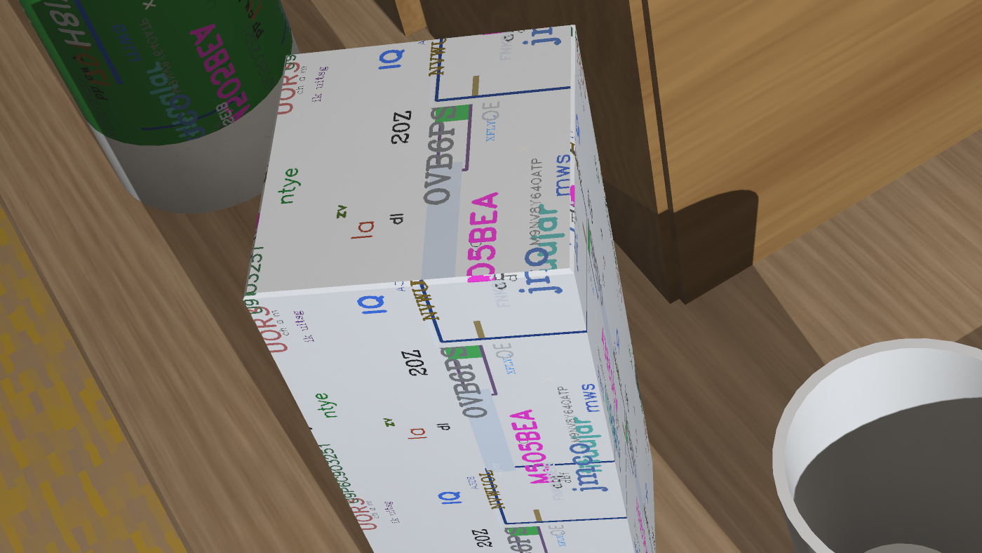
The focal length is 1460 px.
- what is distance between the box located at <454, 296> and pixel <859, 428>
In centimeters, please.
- 15.7cm.
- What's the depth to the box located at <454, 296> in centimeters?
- 29.0cm.
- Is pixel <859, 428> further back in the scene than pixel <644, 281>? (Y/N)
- N.
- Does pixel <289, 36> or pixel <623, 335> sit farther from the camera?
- Pixel <289, 36>.
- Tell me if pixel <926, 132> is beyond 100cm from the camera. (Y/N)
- N.
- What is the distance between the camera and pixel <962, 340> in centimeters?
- 48.2cm.
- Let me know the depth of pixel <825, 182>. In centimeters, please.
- 50.6cm.
